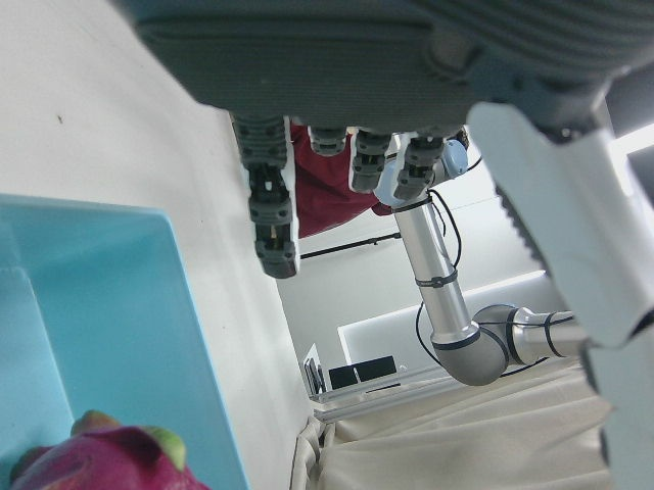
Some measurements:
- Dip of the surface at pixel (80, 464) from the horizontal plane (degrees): 84
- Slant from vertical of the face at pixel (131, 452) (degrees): 36
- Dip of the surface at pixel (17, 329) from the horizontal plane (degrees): 0
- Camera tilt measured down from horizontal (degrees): 2
